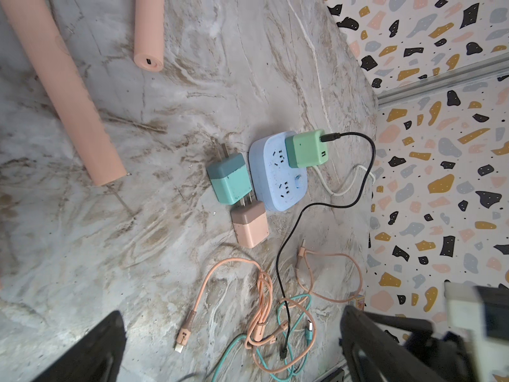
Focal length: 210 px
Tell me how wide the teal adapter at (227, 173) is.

I'd estimate 4.4 cm.

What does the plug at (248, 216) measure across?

Roughly 4.4 cm.

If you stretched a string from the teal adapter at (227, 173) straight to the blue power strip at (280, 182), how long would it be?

About 9.3 cm apart.

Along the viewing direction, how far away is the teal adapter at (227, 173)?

Looks like 23.2 cm.

